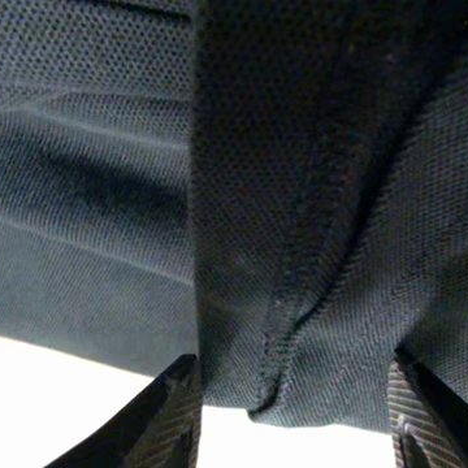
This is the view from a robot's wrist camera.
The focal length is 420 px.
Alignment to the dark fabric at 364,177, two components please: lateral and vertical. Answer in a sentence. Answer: For a straight-on approach to the dark fabric at 364,177, shift the end effector 1.3 centimeters to the right and 4.9 centimeters up.
